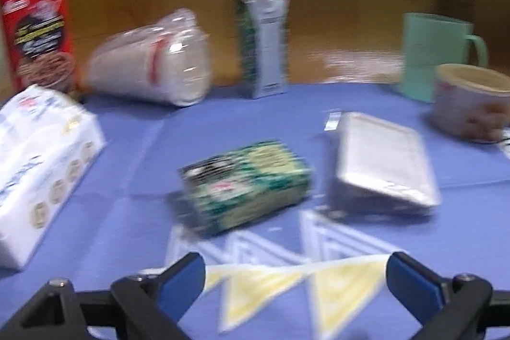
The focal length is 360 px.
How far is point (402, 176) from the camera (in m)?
0.234
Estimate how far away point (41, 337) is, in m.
0.057
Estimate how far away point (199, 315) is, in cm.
16.4
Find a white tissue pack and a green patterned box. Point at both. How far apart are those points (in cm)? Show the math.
White tissue pack: pixel (5, 190), depth ≈ 16.7 cm
Green patterned box: pixel (234, 188), depth ≈ 21.3 cm
Gap in the image plane ≈ 14.6 cm
Depth gap = 21.3 - 16.7 = 4.6 cm
Distance = √(gap in the image plane² + depth gap²) = √(14.6² + 4.6²) = 15.3 cm
